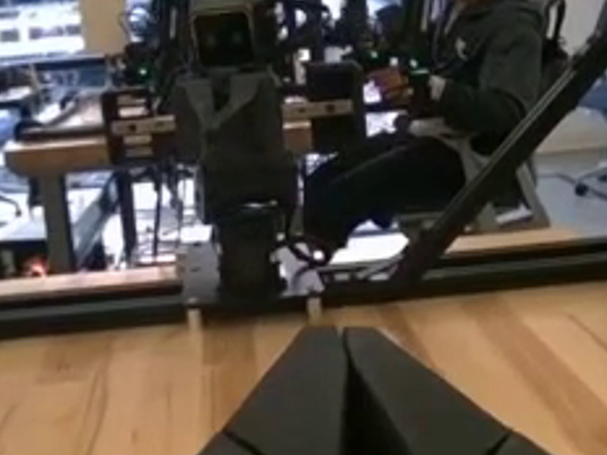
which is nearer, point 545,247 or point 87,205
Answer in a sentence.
It's point 545,247.

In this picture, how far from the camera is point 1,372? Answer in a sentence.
It's roughly 67.5 cm from the lens.

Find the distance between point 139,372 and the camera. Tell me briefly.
Roughly 65.7 cm.

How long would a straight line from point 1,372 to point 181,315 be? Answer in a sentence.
I get 16.5 cm.

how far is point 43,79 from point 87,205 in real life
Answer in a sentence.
I get 162.5 cm.

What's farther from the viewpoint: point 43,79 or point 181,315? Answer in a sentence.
My answer is point 43,79.

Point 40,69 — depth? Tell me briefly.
Estimated at 400.4 cm.

